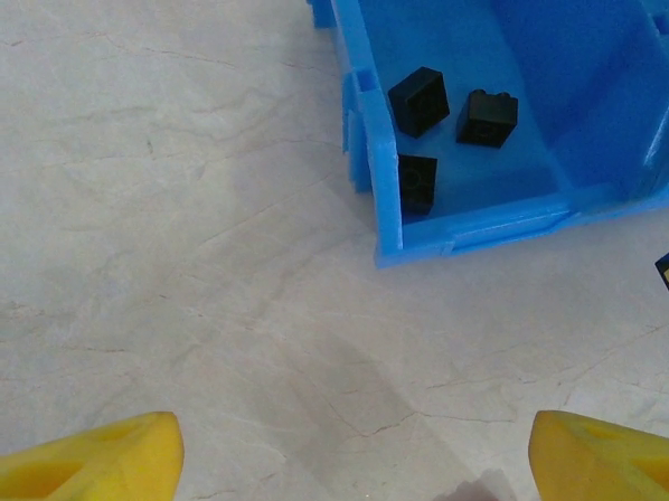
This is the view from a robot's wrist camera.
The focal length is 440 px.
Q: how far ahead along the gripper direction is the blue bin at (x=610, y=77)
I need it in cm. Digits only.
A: 18.7
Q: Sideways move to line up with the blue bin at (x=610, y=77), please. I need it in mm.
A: right by 139
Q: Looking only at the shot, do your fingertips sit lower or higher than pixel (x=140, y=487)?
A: higher
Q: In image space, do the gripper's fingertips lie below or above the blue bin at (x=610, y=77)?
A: below
